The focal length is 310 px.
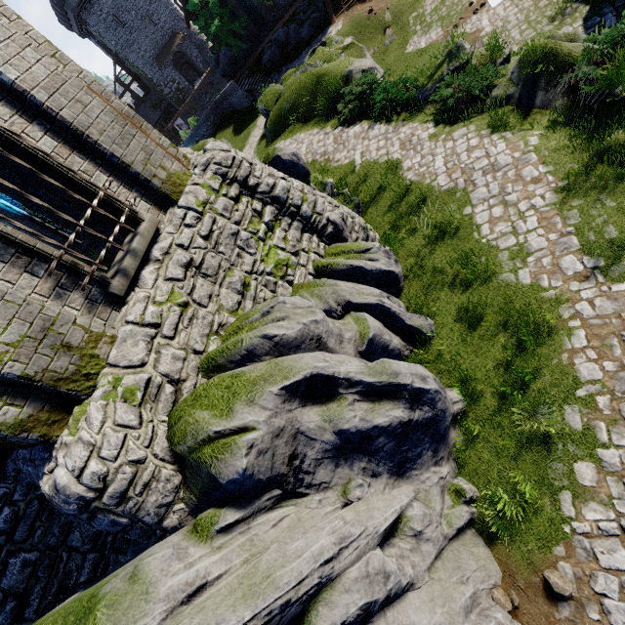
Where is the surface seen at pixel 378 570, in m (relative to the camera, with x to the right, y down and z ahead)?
(0.82, 3.23, 3.91)

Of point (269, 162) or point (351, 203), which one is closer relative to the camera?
point (269, 162)

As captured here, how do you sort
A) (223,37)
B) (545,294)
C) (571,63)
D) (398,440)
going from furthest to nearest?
(223,37)
(571,63)
(545,294)
(398,440)

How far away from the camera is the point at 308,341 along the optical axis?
5.34m

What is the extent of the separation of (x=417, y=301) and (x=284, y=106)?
15738 mm

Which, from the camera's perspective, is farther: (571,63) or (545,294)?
(571,63)

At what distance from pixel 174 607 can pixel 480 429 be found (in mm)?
5106

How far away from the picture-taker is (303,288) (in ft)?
22.8

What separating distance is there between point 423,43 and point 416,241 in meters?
16.7

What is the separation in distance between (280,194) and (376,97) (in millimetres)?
8601

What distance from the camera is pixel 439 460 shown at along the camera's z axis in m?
5.23

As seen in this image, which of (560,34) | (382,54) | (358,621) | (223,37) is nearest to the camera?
(358,621)

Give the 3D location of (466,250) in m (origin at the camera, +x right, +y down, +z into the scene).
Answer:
(3.69, -1.49, 7.49)

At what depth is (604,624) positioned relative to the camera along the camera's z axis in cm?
405

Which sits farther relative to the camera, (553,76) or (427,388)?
(553,76)

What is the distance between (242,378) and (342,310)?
10.2ft

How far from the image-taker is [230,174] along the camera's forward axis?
685cm

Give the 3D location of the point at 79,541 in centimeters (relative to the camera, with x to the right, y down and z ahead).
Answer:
(-410, 403, 550)

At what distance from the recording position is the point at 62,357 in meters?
4.03

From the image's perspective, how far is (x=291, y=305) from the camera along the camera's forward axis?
18.5 ft

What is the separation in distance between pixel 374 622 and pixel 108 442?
386cm

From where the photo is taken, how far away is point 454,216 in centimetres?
784

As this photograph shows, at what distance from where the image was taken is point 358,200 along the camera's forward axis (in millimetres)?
10789
